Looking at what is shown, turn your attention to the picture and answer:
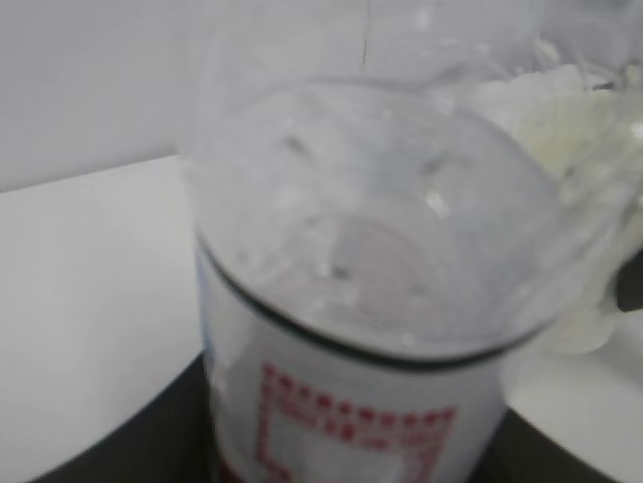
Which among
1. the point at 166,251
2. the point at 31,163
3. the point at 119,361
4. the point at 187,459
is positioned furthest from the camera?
the point at 31,163

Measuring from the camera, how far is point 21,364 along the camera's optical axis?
0.210m

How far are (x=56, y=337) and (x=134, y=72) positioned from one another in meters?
0.246

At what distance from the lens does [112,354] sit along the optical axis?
0.220 metres

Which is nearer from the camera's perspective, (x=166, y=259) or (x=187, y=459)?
(x=187, y=459)

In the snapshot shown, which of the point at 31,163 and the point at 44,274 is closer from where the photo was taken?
the point at 44,274

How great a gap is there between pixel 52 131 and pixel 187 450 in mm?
381

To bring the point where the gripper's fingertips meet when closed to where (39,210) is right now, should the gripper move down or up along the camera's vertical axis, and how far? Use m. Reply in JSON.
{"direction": "up", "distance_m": 0.042}

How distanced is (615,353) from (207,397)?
0.276 m

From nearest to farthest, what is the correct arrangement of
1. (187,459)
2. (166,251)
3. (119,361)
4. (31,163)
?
(187,459), (119,361), (166,251), (31,163)

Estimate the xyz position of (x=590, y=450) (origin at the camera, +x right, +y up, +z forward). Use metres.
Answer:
(0.122, -0.102, 0.229)

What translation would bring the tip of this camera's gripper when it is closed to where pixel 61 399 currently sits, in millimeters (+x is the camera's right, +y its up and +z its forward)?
(-107, -36, 79)

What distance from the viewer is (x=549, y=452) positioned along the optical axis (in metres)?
0.074

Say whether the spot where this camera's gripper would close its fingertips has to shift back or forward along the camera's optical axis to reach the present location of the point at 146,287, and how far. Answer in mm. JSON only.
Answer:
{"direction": "forward", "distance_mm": 140}

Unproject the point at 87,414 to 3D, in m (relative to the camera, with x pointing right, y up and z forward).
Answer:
(-0.093, -0.073, 0.196)

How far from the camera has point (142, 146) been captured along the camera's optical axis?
0.430 meters

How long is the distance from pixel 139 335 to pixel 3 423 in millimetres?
61

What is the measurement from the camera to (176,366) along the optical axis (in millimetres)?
222

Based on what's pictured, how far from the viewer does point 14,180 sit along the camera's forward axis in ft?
1.254

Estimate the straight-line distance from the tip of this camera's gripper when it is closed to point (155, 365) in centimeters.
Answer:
12.9

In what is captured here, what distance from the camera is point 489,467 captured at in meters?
0.071

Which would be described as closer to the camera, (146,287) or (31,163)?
(146,287)

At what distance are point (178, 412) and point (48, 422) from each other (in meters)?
0.142

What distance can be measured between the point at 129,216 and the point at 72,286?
0.224ft

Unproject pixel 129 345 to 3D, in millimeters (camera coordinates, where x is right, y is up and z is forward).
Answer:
(-89, -54, 226)

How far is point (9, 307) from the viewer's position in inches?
9.26

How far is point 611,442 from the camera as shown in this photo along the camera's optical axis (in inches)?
9.23
